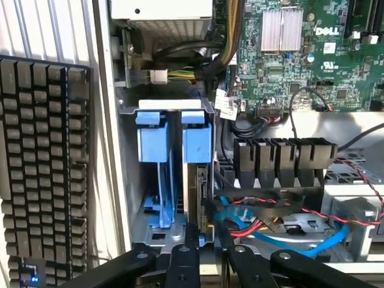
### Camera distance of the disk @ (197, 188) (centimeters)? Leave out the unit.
20.9

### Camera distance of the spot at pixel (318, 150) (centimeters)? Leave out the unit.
26.0

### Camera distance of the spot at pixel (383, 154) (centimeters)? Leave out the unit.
27.8

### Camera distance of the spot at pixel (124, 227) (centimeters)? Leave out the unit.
19.8

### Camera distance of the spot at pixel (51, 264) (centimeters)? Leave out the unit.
38.1

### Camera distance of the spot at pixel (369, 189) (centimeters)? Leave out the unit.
26.6

